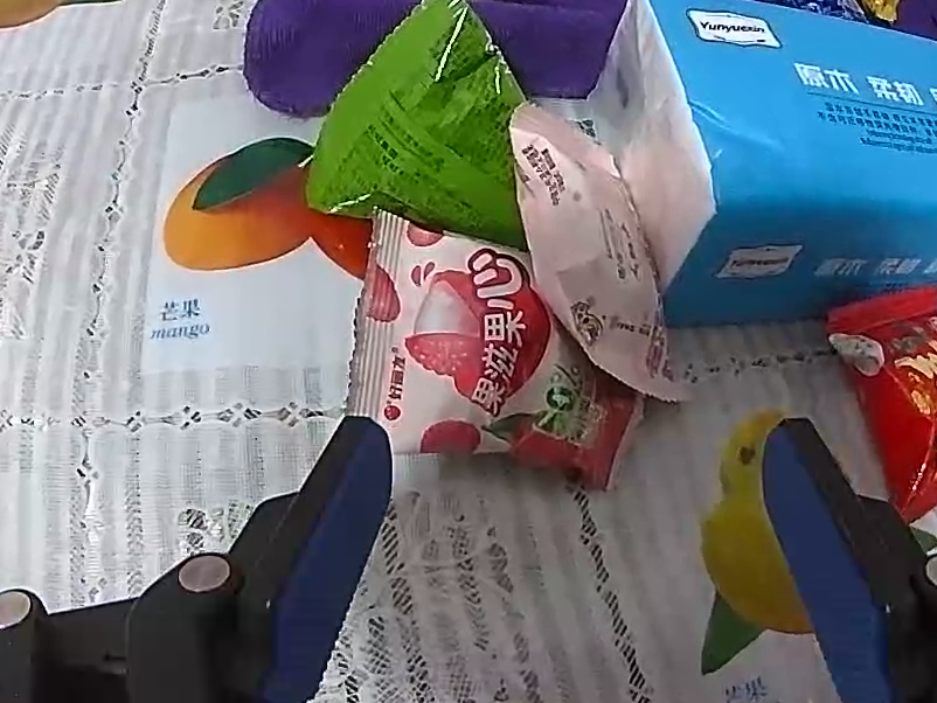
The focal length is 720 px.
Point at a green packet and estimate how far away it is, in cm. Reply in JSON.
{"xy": [421, 126], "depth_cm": 17.8}
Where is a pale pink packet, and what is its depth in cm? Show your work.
Pixel: (590, 243)
Edges: (557, 114), (619, 382)
Span in pixels = √((619 - 557)² + (382 - 114)²) = 275 px
Actual span ≈ 7.1 cm
Distance from the camera = focal length · actual span / span in pixels = 720 · 7.1 / 275 = 18.6 cm
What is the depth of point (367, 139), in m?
0.182
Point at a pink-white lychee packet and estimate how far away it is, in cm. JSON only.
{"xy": [462, 348], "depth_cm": 16.8}
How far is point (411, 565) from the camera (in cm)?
15.1
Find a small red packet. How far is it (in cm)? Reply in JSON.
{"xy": [578, 430], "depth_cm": 16.9}
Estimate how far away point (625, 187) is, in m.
0.212
